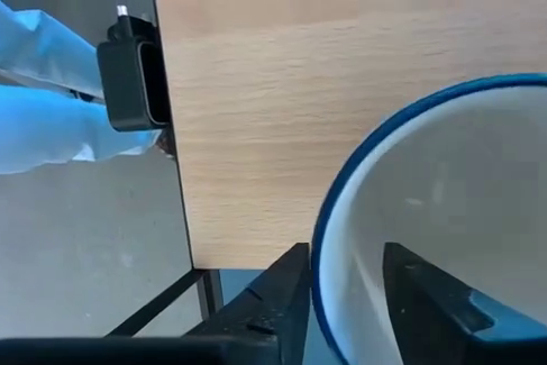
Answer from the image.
**With 20 cm more along my pointing direction, would I still be short of the black block?**
No.

**How far to the side of the end effector does the black block lie? Tell me briefly.**
Something like 10.3 cm to the left.

**Up-down offset from the TCP line to the black block, per the wrist camera? Answer in a sentence.**
Nudge it 5.5 cm up.

